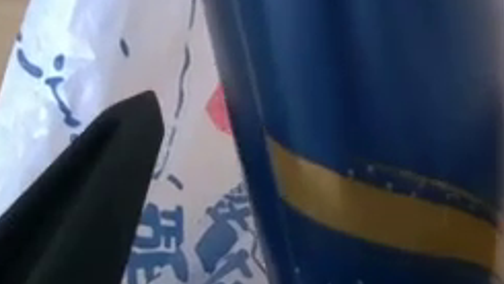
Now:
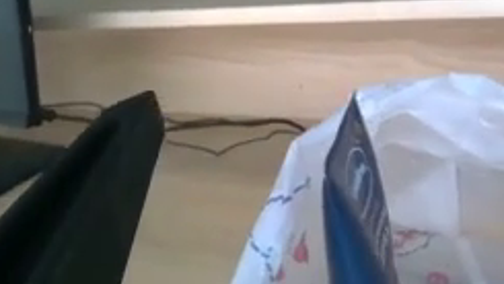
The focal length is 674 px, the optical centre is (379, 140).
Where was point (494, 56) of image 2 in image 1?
out of view
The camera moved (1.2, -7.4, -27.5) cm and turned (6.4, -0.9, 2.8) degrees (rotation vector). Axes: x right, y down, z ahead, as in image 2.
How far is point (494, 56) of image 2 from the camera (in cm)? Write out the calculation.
Match in image 1: out of view, so can't triangulate
Depth by eye ≈ 69.4 cm
